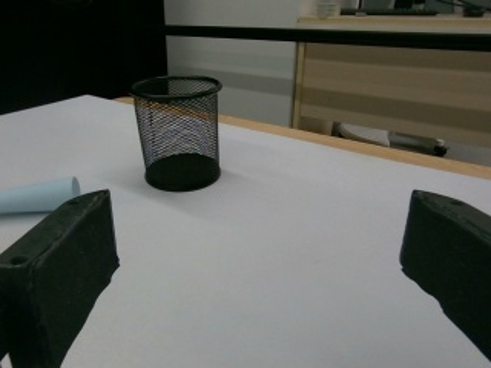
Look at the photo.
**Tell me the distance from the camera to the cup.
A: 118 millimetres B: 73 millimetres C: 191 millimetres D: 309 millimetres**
D

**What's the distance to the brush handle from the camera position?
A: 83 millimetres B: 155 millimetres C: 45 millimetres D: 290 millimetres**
D

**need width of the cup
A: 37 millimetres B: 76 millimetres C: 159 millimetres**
B

